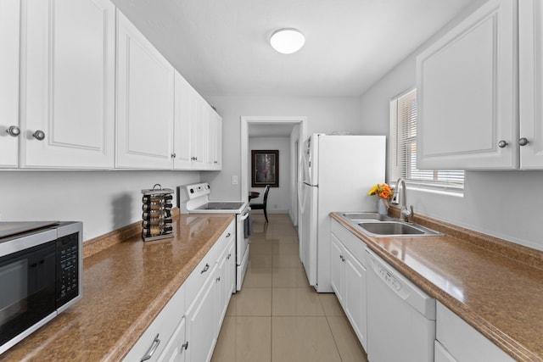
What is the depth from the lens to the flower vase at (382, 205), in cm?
253.9
